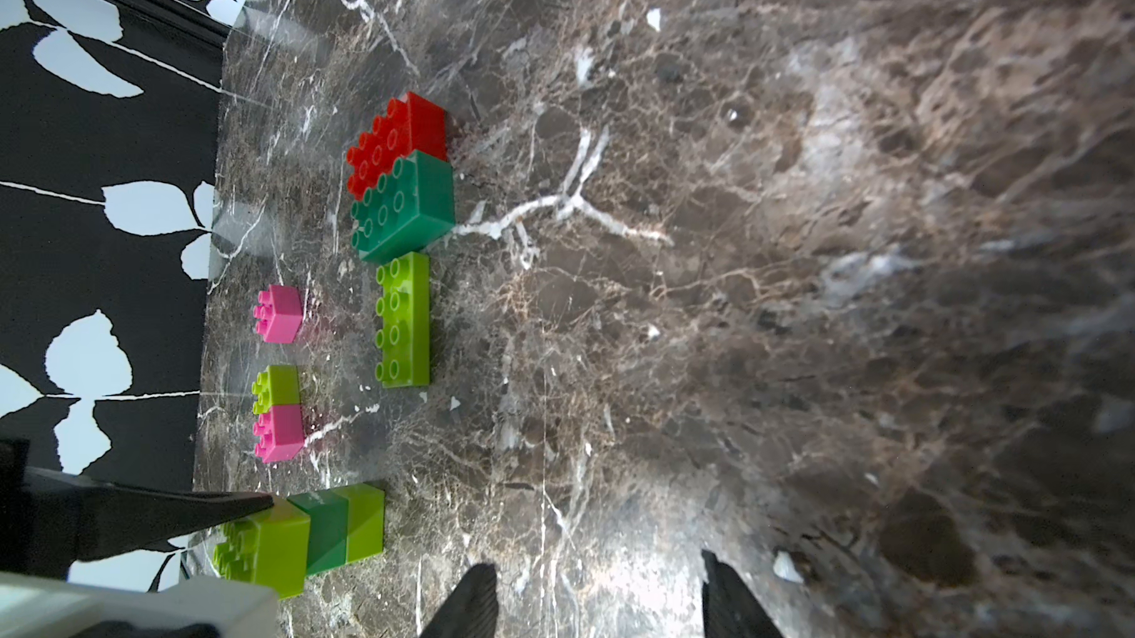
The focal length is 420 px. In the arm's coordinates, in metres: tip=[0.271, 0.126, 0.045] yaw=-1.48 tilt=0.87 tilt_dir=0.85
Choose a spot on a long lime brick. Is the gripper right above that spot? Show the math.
Long lime brick: pixel (402, 340)
Going straight down, the gripper lands at: (677, 537)
Error right in the image ≈ -0.144 m
Error up in the image ≈ 0.063 m
Image right, in the arm's axes = (cos(yaw), sin(yaw)) = (cos(-1.48), sin(-1.48)) = (0.091, -0.996)
Image up, in the arm's axes = (-sin(yaw), cos(yaw)) = (0.996, 0.091)
Move = error right · image right + error up · image up = -0.144 · (0.091, -0.996) + 0.063 · (0.996, 0.091) = (0.050, 0.149) m
Goal = tip + move = (0.271, 0.126) + (0.050, 0.149) = (0.321, 0.275) m
Length of the move = √(0.050² + 0.149²) = 0.157 m
Lined up (within 0.02 m)? 0.157 ≥ 0.02, so no
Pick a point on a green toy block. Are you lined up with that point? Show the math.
Green toy block: pixel (402, 215)
Going straight down, the gripper lands at: (677, 537)
Error right in the image ≈ -0.132 m
Error up in the image ≈ 0.118 m
Image right, in the arm's axes = (cos(yaw), sin(yaw)) = (cos(-1.48), sin(-1.48)) = (0.091, -0.996)
Image up, in the arm's axes = (-sin(yaw), cos(yaw)) = (0.996, 0.091)
Move = error right · image right + error up · image up = -0.132 · (0.091, -0.996) + 0.118 · (0.996, 0.091) = (0.106, 0.142) m
Goal = tip + move = (0.271, 0.126) + (0.106, 0.142) = (0.377, 0.268) m
Length of the move = √(0.106² + 0.142²) = 0.177 m
Lined up (within 0.02 m)? 0.177 ≥ 0.02, so no
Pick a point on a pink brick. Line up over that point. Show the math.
Pink brick: pixel (277, 311)
Going straight down, the gripper lands at: (677, 537)
Error right in the image ≈ -0.335 m
Error up in the image ≈ 0.098 m
Image right, in the arm's axes = (cos(yaw), sin(yaw)) = (cos(-1.48), sin(-1.48)) = (0.091, -0.996)
Image up, in the arm's axes = (-sin(yaw), cos(yaw)) = (0.996, 0.091)
Move = error right · image right + error up · image up = -0.335 · (0.091, -0.996) + 0.098 · (0.996, 0.091) = (0.067, 0.343) m
Goal = tip + move = (0.271, 0.126) + (0.067, 0.343) = (0.338, 0.469) m
Length of the move = √(0.067² + 0.343²) = 0.349 m
Lined up to begin with (within 0.02 m)? 0.349 ≥ 0.02, so no
